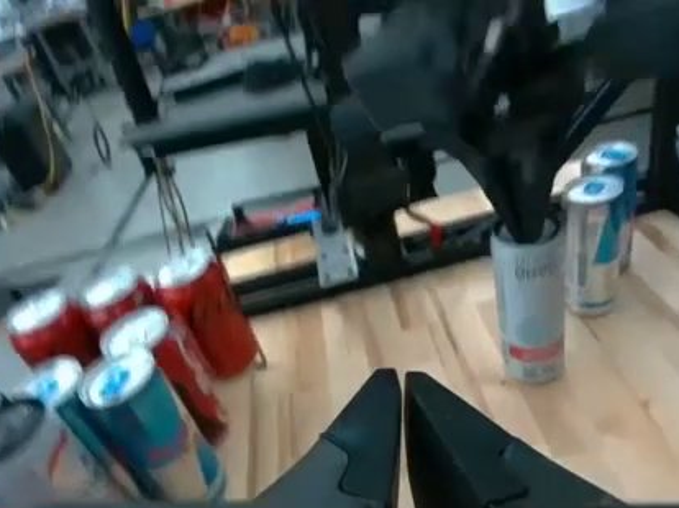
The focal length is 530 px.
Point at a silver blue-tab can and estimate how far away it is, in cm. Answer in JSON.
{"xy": [597, 215], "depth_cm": 47.8}
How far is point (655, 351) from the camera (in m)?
0.49
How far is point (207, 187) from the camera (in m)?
3.24
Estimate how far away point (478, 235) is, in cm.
66.2
